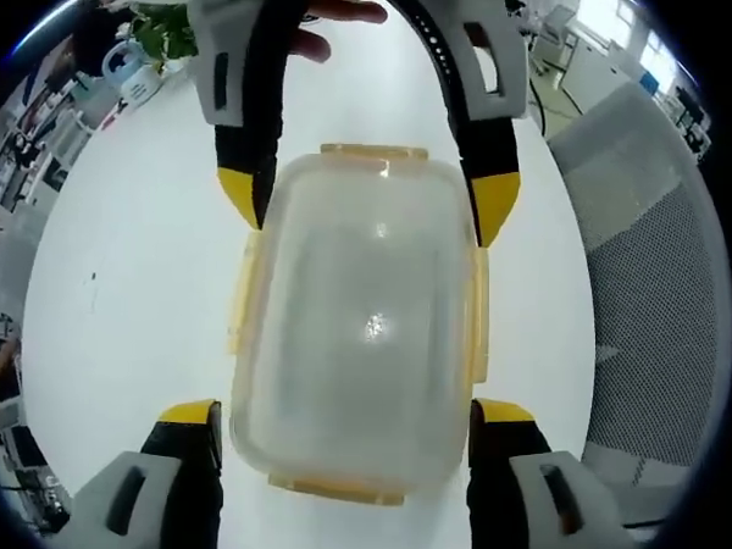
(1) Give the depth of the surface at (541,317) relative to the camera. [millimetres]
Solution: Roughly 172 mm.
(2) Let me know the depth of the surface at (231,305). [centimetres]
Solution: 18.7 cm from the camera.
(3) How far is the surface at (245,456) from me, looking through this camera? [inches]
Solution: I'd say 5.8 in.
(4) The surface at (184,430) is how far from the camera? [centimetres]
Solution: Looks like 5.8 cm.
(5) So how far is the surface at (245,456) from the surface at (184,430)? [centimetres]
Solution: approx 13.0 cm
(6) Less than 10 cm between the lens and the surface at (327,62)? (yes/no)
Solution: No.
